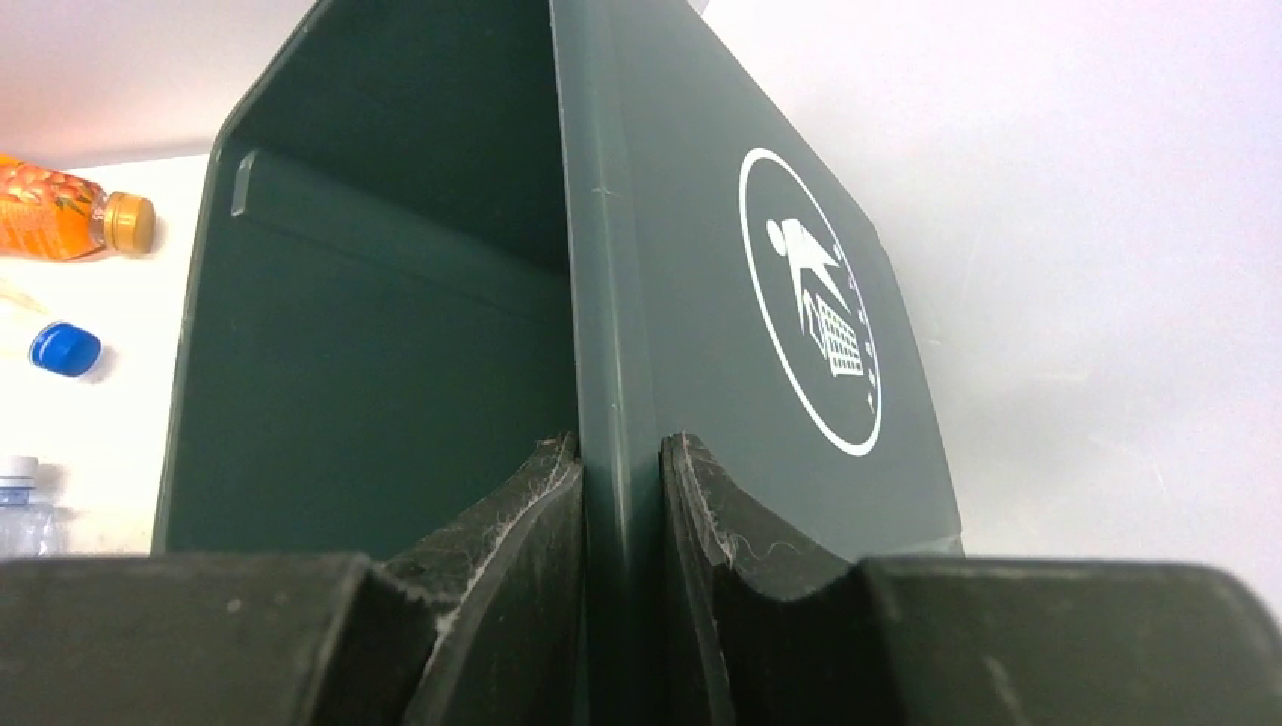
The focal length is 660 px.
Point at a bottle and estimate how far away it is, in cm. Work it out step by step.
Location: (64, 220)
Endpoints: (61, 260), (81, 179)
Size in the image = sqrt((81 - 61)^2 + (260 - 179)^2) = 83 px
True size ≈ 5.7 cm
Depth = focal length * true size / size in the image = 660 * 5.7 / 83 = 45.3 cm
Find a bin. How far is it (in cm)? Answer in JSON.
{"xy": [535, 241], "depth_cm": 43.8}
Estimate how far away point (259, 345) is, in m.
0.33
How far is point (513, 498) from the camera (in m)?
0.10
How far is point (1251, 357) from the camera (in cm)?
33.0
